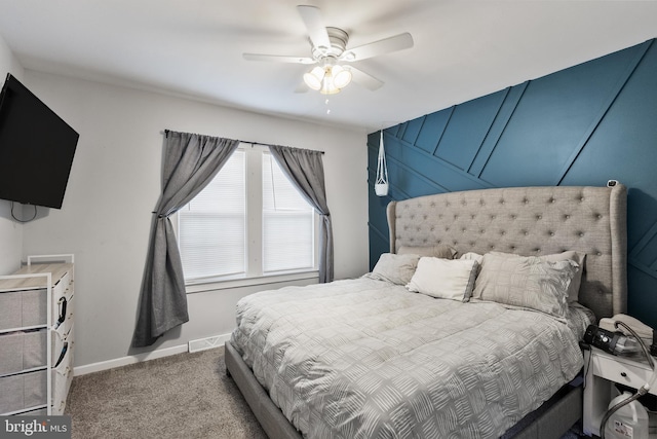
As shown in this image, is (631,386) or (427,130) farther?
(427,130)

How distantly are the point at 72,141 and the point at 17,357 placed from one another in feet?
5.46

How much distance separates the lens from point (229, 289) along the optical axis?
333cm

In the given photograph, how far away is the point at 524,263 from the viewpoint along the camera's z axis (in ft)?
7.38

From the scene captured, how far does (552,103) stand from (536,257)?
1311 millimetres

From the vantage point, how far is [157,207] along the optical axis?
2.94 meters

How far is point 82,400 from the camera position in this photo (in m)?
2.23

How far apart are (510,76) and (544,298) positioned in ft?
6.12

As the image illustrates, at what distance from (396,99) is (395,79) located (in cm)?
46

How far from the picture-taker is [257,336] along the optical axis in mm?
1989

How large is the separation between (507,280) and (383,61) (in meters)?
1.93

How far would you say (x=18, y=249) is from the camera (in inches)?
91.5

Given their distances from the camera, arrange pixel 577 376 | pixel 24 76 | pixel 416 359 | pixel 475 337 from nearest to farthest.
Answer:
pixel 416 359 → pixel 475 337 → pixel 577 376 → pixel 24 76

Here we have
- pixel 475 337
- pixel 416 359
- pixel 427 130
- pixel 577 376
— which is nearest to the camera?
pixel 416 359

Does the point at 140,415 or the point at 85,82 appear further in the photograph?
the point at 85,82

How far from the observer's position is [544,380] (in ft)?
5.32

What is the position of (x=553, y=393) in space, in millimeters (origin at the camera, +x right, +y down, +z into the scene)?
(1253, 965, 1664)

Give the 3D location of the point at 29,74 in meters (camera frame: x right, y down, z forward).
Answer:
(-2.45, -1.18, 2.45)

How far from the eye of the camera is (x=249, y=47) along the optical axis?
7.11ft

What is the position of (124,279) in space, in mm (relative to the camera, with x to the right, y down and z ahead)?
(-1904, 556, 2797)

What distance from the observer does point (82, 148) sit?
262cm

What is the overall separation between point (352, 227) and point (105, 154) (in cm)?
290

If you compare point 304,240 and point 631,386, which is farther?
point 304,240
